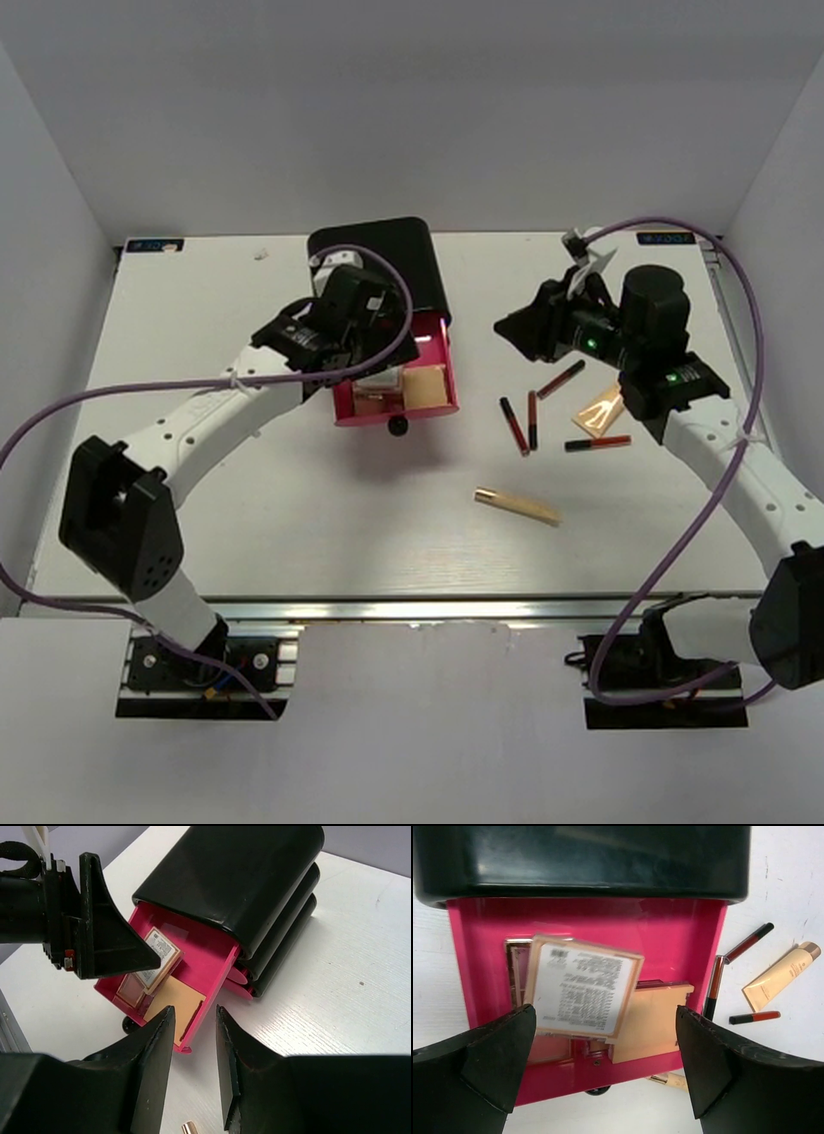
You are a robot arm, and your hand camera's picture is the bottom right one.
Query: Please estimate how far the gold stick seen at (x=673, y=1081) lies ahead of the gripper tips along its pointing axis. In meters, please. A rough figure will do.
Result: 0.04 meters
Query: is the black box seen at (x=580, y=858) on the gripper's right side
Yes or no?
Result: No
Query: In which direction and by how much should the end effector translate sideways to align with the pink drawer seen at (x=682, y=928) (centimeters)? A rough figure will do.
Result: Right 6 centimeters
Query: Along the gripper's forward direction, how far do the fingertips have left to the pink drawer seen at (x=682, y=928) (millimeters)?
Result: 80 millimeters
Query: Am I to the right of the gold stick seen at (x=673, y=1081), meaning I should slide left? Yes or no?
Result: No
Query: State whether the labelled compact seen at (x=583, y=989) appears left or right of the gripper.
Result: Left
